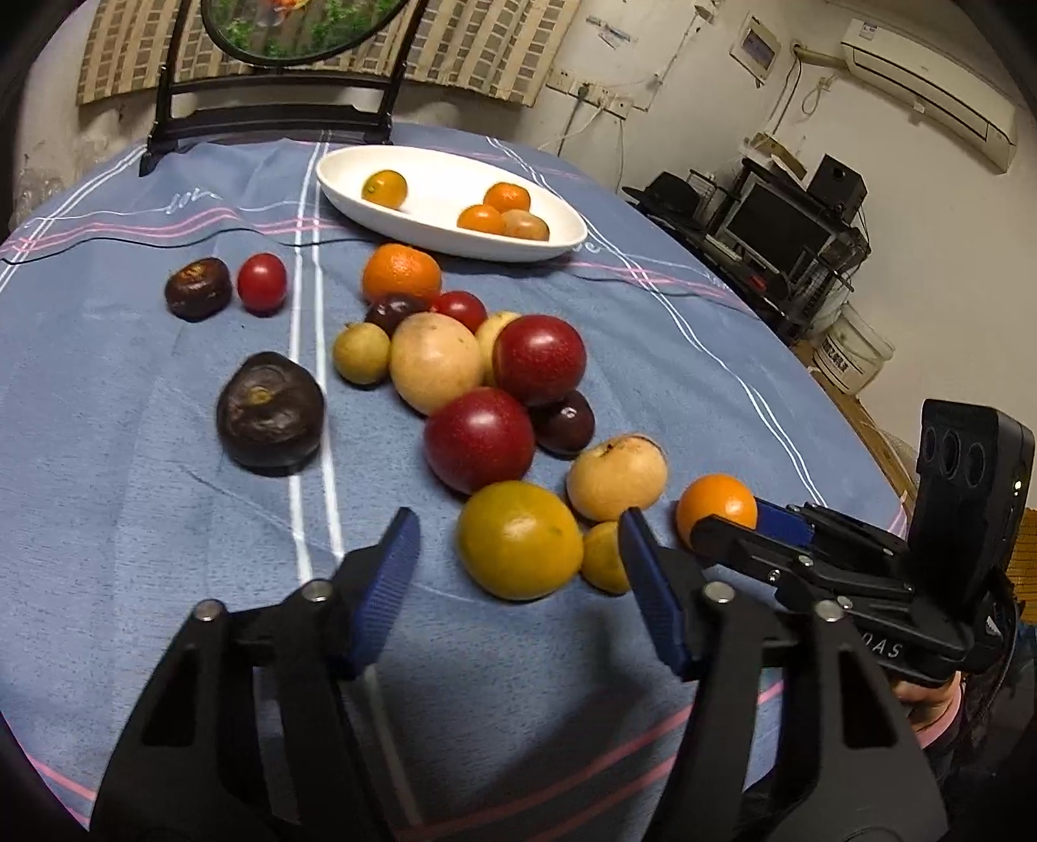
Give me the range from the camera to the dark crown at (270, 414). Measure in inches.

4.7

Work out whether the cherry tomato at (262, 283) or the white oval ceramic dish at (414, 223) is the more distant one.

white oval ceramic dish

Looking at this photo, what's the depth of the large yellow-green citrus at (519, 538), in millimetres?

110

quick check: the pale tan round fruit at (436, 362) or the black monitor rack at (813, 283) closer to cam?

pale tan round fruit

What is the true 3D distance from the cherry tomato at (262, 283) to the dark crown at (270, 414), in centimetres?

9.3

